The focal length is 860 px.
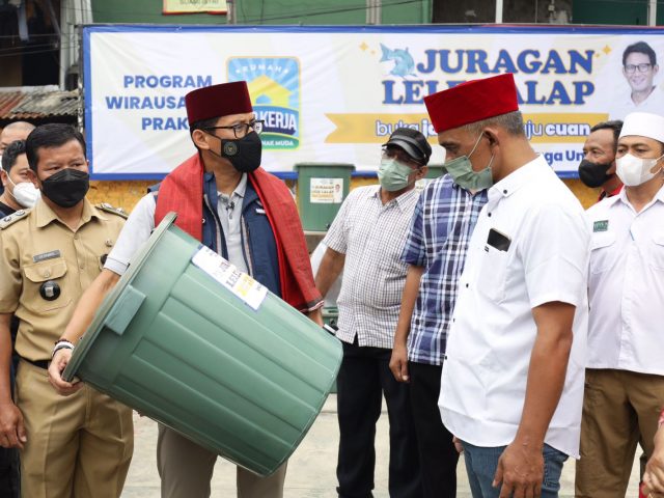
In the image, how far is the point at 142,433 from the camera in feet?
17.6

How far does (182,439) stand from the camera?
2.88m

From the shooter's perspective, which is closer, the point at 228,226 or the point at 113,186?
the point at 228,226

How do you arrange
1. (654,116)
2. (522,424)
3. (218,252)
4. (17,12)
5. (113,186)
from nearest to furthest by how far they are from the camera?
(522,424)
(218,252)
(654,116)
(113,186)
(17,12)

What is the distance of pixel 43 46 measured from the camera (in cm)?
1576

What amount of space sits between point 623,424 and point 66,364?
2219mm

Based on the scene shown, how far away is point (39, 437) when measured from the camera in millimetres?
3004

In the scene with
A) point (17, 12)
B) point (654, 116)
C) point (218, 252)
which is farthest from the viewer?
point (17, 12)

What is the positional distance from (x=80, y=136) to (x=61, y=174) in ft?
0.80

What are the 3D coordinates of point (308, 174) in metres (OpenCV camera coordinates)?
(-0.17, -0.53, 6.16)

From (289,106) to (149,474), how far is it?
23.5 feet

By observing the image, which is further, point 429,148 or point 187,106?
point 429,148

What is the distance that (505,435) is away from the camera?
2234 mm

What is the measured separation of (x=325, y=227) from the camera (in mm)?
6199

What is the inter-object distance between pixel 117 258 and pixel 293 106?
336 inches

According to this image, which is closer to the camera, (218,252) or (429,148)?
(218,252)

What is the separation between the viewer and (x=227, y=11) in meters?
14.8

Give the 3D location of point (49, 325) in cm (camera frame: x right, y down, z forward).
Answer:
(-98, 26, 300)

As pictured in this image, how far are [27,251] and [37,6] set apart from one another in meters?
14.1

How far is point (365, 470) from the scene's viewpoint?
421cm

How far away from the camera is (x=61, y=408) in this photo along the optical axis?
3.02 meters

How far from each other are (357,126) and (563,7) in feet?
23.8

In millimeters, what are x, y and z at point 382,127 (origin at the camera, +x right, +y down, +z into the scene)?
(648, -1570, 11125)
